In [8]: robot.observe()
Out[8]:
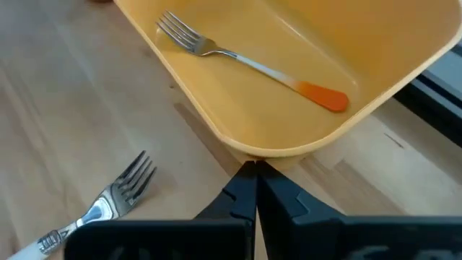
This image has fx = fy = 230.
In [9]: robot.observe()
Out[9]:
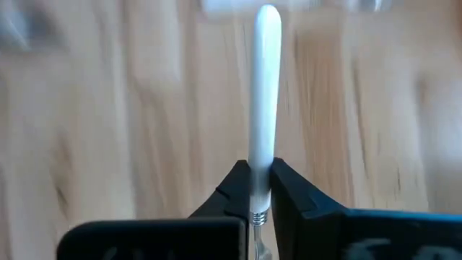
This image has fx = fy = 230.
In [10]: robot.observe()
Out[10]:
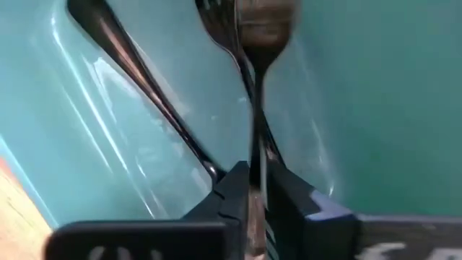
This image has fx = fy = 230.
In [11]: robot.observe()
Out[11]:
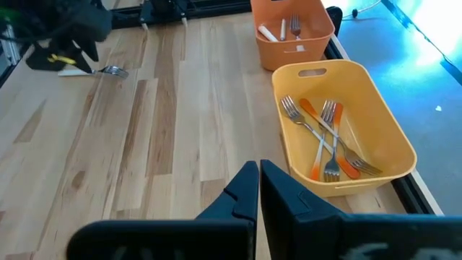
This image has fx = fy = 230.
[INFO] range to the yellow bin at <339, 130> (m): 0.385
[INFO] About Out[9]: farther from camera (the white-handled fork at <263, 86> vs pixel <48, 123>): pixel <48, 123>
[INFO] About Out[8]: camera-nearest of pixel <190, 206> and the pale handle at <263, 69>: pixel <190, 206>
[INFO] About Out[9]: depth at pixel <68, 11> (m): 0.181
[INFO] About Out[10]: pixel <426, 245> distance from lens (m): 0.035
